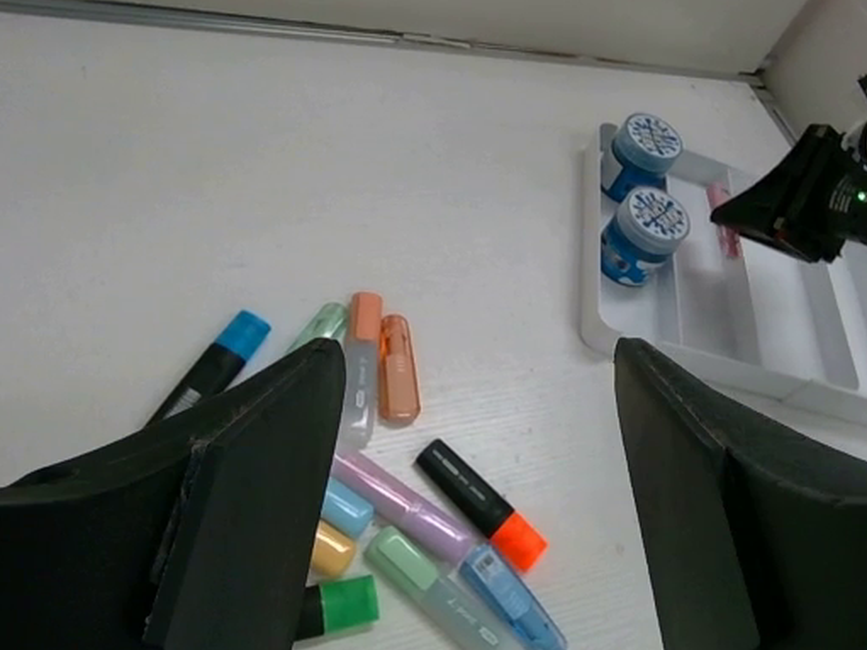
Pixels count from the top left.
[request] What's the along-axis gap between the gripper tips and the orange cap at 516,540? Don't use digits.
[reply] two inches
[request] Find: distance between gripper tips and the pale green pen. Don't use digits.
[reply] fourteen inches
